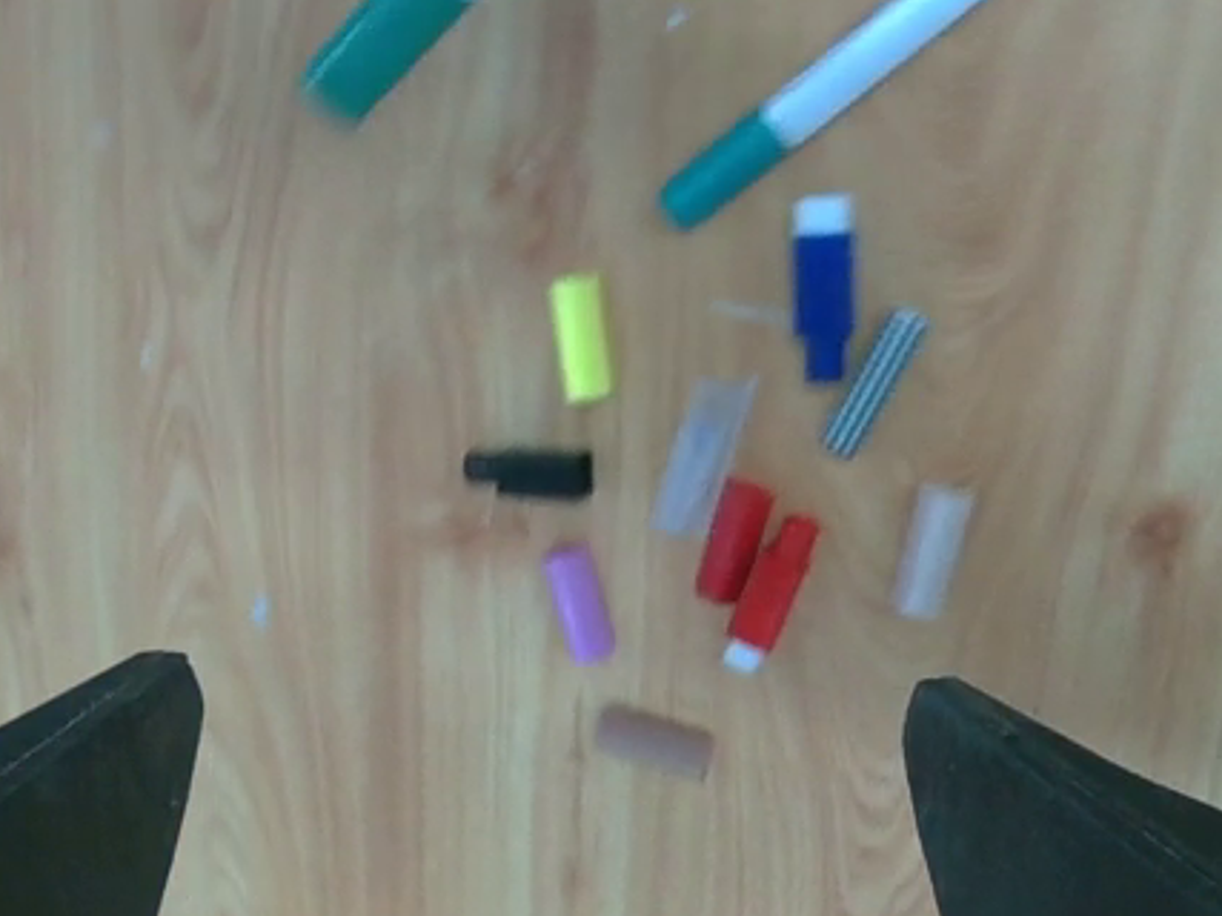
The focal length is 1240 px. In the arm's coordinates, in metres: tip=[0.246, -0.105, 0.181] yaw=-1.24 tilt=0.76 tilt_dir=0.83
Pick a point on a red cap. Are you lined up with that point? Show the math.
Red cap: at (745, 508)
Going straight down, the gripper lands at: (844, 479)
Offset right in the image ≈ -0.022 m
Offset up in the image ≈ -0.007 m
Image right, in the arm's axes = (cos(yaw), sin(yaw)) = (cos(-1.24), sin(-1.24)) = (0.325, -0.946)
Image up, in the arm's axes = (-sin(yaw), cos(yaw)) = (0.946, 0.325)
Move = offset right · image right + offset up · image up = -0.022 · (0.325, -0.946) + (-0.007) · (0.946, 0.325) = (-0.014, 0.019) m
Target = tip + move = (0.246, -0.105) + (-0.014, 0.019) = (0.232, -0.086) m
Length of the move = √((-0.014)² + 0.019²) = 0.024 m
Lined up (within 0.02 m)? 0.024 ≥ 0.02, so no
